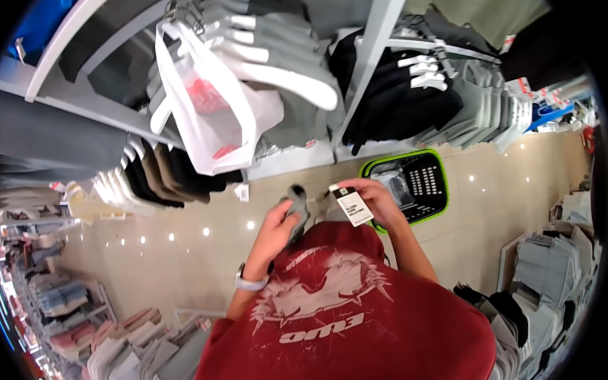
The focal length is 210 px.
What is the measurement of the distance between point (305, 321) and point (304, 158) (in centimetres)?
115.6

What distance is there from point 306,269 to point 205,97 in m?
0.380

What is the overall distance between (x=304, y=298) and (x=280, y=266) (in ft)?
0.414

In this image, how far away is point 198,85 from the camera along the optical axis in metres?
0.293

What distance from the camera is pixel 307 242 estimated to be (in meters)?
0.521

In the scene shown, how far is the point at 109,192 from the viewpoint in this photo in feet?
2.203

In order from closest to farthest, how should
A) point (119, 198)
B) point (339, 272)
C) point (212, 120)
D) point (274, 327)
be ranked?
point (274, 327), point (339, 272), point (212, 120), point (119, 198)

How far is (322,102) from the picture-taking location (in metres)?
0.366

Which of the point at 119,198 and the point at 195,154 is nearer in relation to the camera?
the point at 195,154

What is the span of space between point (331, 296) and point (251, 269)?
0.150 meters

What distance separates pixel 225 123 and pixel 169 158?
30.7 centimetres

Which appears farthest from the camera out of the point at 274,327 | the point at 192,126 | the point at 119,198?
the point at 119,198

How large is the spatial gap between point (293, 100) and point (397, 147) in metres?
1.092

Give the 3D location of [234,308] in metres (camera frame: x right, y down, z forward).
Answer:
(-0.139, 0.243, 0.358)

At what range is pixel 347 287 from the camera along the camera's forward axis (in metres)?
0.290

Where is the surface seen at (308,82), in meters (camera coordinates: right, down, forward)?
(0.011, -0.193, 0.340)

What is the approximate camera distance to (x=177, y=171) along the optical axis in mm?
679

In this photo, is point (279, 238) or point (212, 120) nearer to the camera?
point (279, 238)

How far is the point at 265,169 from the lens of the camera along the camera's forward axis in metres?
1.389

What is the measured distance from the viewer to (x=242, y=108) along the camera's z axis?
0.949 ft

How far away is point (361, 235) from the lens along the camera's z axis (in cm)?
49.7

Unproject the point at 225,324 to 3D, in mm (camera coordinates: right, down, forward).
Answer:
(-132, 233, 286)

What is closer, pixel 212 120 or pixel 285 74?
pixel 285 74
